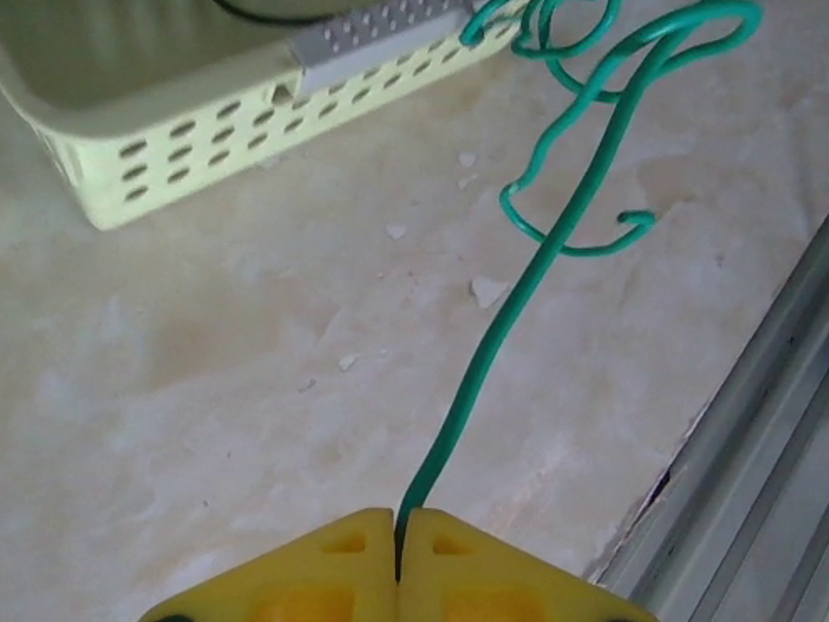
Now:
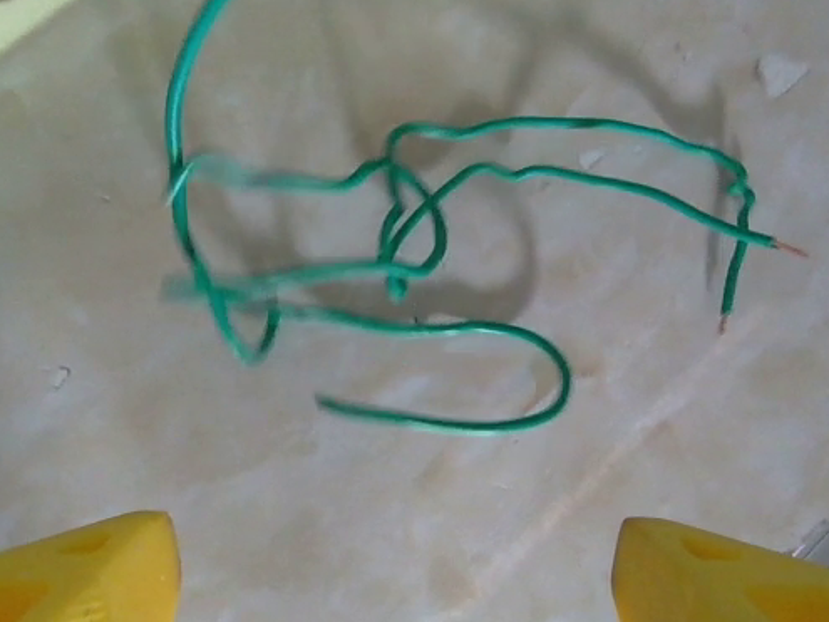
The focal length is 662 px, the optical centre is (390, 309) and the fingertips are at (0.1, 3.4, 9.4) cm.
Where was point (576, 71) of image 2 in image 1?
[334, 294]
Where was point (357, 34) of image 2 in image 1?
[155, 269]
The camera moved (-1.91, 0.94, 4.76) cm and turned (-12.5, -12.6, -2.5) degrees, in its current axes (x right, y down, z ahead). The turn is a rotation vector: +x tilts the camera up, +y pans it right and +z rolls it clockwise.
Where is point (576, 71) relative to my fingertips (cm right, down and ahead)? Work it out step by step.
Match in image 1: (334, 294)
Lens distortion: small
Without the rotation = (334, 294) rotated by (12.5, 12.6, 2.5) degrees = (485, 146)
Parallax in x = 485 - 576 = -91 px
Pixels from centre = 485 - 390 = 95 px
Depth = (focal length * move right - pixels from centre * move ahead) / parallax = (662 * (-1.91) - 95 * 4.76) / (-91) = (-1264.42 - 452.2) / (-91) = -1716.62 / (-91) = 18.9 cm
Right of the camera = (x - centre x) * depth / focal length = (576 - 390) * 18.9 / 662 = 5.3 cm
Down from the camera = (y - centre y) * depth / focal length = (71 - 309) * 18.9 / 662 = -6.8 cm
From the fingertips = (right, down, depth) - fingertips = (5.3, -6.8, 18.9) - (0.1, 3.4, 9.4) = (5.2, -10.2, 9.5) cm
If I closed now, would that point be between the fingertips? no
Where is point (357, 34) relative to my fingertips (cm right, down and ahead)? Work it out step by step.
Match in image 1: (155, 269)
Lens distortion: small
Without the rotation = (155, 269) rotated by (12.5, 12.6, 2.5) degrees = (309, 118)
Parallax in y = 118 - 34 = 84 px
Pixels from centre = 118 - 309 = -191 px
Depth = (focal length * move down - pixels from centre * move ahead) / parallax = (662 * 0.94 - (-191) * 4.76) / 84 = (622.28 - (-909.16)) / 84 = 1531.44 / 84 = 18.2 cm
Right of the camera = (x - centre x) * depth / focal length = (357 - 390) * 18.2 / 662 = -0.9 cm
Down from the camera = (y - centre y) * depth / focal length = (34 - 309) * 18.2 / 662 = -7.6 cm
From the fingertips = (right, down, depth) - fingertips = (-0.9, -7.6, 18.2) - (0.1, 3.4, 9.4) = (-1.0, -11.0, 8.8) cm
If I closed now, would that point be between the fingertips? no
